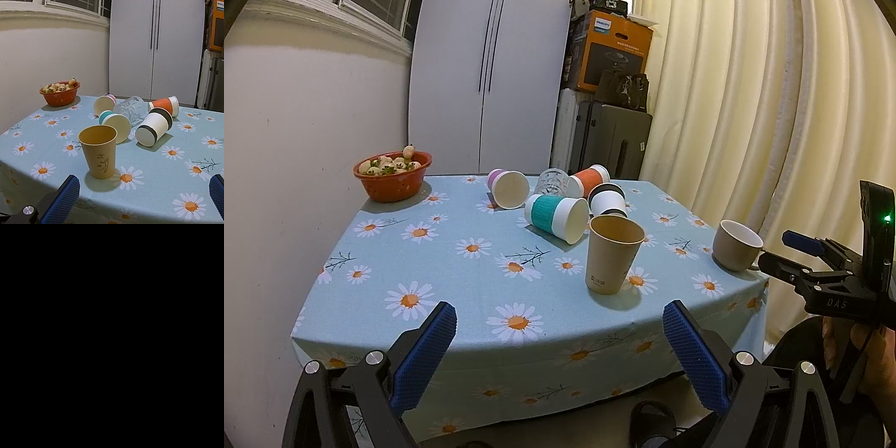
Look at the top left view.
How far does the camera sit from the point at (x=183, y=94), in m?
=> Looks like 1.657 m.
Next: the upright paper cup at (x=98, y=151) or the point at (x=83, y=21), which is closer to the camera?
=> Going with the upright paper cup at (x=98, y=151).
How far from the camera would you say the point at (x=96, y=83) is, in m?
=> Depth: 1.720 m.
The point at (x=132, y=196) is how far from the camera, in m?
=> 0.249 m or so.
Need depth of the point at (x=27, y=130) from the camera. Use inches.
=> 19.5 in, roughly.
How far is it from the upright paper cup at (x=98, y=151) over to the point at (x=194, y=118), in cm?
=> Best guess: 41.0 cm.
